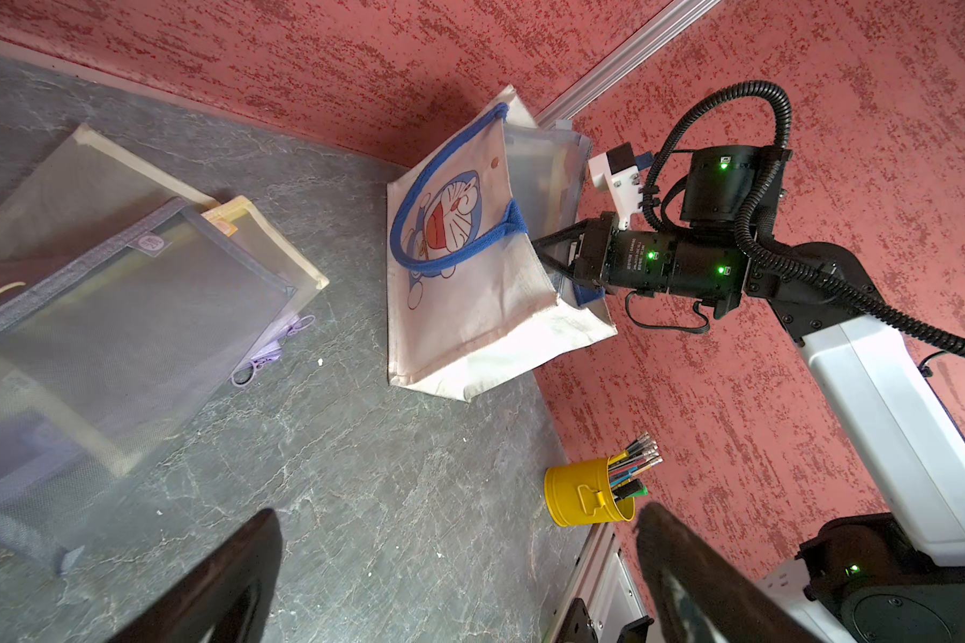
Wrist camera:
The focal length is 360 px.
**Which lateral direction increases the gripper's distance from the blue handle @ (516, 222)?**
Left

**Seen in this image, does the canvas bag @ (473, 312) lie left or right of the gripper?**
Right

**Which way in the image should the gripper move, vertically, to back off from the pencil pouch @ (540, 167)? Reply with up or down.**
Down

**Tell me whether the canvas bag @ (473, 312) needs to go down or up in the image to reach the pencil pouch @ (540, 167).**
Up

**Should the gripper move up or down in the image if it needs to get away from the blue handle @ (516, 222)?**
Down

